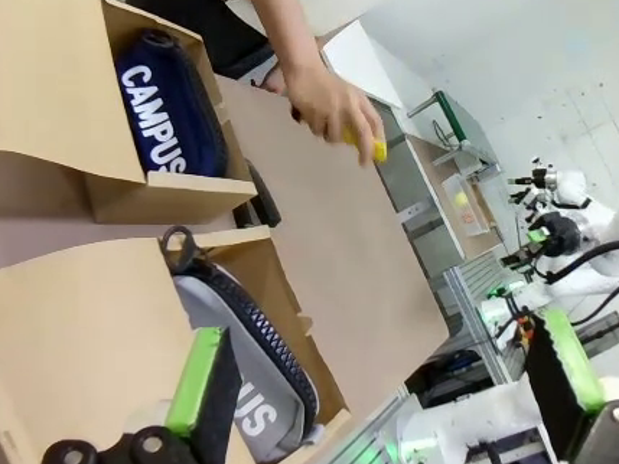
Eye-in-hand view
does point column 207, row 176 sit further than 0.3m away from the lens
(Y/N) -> Y
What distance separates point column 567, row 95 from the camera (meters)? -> 3.09
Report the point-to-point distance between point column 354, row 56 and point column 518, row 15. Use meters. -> 2.12
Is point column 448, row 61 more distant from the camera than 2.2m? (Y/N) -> Y
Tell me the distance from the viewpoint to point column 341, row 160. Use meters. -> 1.13
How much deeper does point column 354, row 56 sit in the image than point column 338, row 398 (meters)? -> 1.27
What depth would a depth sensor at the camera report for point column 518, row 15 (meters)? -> 3.28
